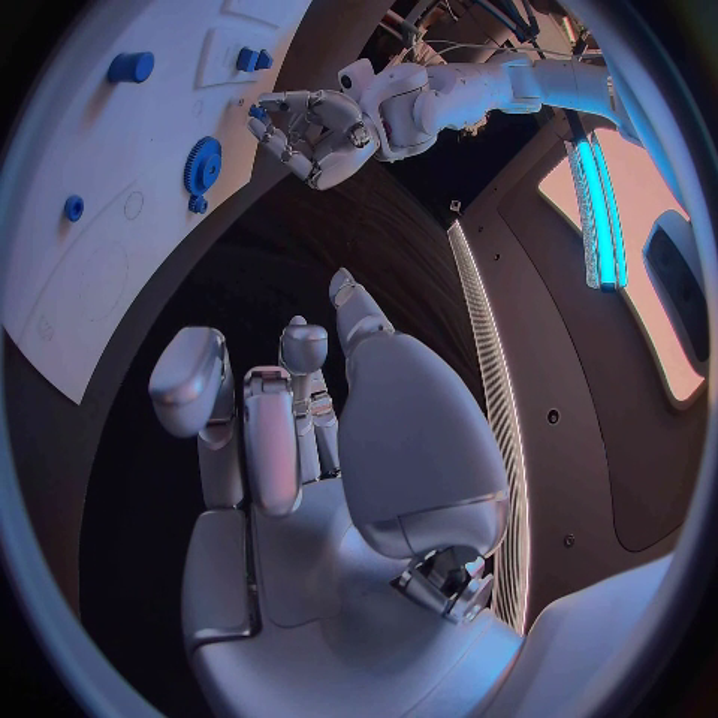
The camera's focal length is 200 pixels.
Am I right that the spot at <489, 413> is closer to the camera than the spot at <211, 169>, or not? No
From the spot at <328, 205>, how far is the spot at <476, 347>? About 1.74 metres, straight-line.
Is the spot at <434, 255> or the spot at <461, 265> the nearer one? The spot at <434, 255>.
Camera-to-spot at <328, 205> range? Roughly 1.08 metres from the viewpoint.
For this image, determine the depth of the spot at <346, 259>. Roughly 1.02 metres.
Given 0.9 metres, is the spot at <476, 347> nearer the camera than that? No
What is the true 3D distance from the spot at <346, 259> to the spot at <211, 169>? My estimate is 0.90 metres.
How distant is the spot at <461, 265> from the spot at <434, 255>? Just about 0.66 metres.
